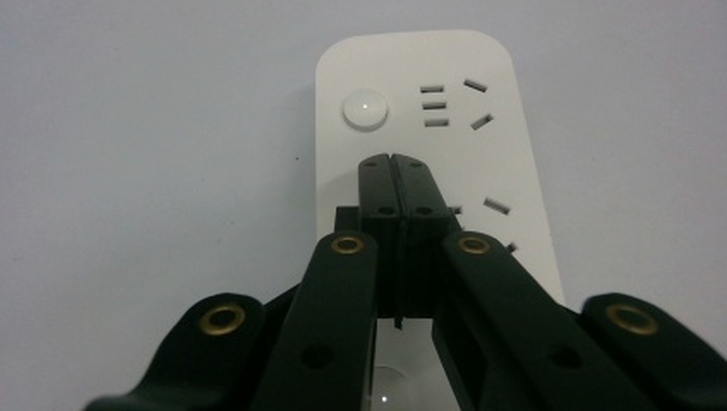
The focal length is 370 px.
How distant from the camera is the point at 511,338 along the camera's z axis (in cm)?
5.5

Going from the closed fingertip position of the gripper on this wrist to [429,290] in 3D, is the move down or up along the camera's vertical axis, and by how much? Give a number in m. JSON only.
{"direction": "down", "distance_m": 0.024}

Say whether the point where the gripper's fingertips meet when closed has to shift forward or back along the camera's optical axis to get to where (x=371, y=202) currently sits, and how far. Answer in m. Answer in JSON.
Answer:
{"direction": "back", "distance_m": 0.022}

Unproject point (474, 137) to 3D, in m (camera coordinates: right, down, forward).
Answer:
(0.036, -0.022, 0.121)

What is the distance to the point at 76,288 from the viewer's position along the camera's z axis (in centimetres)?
14.1

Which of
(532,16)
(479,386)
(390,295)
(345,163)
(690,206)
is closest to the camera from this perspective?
(479,386)

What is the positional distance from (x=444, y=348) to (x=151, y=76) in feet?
0.582

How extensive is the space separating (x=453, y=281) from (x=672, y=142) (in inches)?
5.47

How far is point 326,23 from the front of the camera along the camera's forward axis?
0.181 m

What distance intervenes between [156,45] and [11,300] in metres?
0.126

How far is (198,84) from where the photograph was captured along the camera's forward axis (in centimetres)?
17.2

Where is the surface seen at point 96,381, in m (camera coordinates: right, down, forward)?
(-0.094, 0.062, 0.130)

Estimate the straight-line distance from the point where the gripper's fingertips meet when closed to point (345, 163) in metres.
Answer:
0.019

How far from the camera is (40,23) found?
7.50 inches

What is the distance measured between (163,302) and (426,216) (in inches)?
4.36

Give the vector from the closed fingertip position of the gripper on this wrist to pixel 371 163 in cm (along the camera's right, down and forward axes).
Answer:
(-0.2, -0.8, 0.4)

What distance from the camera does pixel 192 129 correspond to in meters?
0.164

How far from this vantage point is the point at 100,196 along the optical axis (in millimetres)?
155

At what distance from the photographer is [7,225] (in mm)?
152

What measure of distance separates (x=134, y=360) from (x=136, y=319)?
0.014 m

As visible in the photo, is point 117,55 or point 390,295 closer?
point 390,295

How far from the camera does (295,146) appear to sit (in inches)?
6.22

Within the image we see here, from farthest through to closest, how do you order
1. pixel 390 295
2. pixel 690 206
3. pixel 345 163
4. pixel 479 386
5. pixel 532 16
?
1. pixel 532 16
2. pixel 690 206
3. pixel 345 163
4. pixel 390 295
5. pixel 479 386

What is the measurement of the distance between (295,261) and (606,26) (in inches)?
6.93

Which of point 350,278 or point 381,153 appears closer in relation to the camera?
point 350,278

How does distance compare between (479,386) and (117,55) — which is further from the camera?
(117,55)

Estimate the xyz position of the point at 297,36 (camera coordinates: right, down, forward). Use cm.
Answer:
(-3.2, -8.2, 17.9)
